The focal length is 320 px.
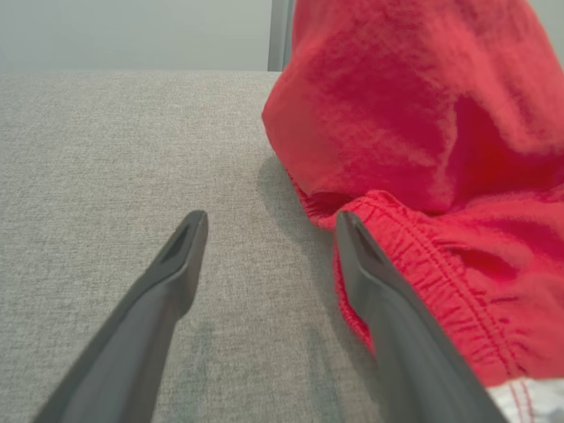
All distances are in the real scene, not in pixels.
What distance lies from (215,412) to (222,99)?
0.793 feet

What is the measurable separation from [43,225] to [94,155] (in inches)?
2.44

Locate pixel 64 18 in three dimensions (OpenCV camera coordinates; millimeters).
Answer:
(-383, -342, 520)

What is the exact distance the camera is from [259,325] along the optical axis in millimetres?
142

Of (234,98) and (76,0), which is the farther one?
(76,0)

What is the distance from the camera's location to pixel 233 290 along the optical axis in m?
0.151

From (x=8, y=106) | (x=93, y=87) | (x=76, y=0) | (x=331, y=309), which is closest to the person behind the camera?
(x=331, y=309)

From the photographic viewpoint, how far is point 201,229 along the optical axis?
0.097m

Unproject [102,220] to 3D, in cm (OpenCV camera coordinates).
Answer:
(-9.8, 0.5, 16.9)

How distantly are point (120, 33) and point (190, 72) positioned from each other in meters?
0.350

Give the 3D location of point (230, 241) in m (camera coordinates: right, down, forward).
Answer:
(-0.028, 0.016, 0.170)

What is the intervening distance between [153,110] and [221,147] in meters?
0.080

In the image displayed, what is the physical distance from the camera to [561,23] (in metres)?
0.722

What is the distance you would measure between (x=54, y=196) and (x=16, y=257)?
4.3 centimetres

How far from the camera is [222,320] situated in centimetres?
14.1

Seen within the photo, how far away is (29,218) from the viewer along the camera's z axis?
0.164 metres

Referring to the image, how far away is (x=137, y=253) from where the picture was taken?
15.8 centimetres

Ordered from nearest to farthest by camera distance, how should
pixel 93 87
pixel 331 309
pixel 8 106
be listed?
pixel 331 309 < pixel 8 106 < pixel 93 87

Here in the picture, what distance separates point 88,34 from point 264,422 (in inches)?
26.89

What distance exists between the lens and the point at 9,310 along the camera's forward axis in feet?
0.429

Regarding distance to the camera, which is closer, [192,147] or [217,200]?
[217,200]

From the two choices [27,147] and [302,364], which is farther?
[27,147]

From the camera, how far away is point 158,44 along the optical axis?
1.931 feet
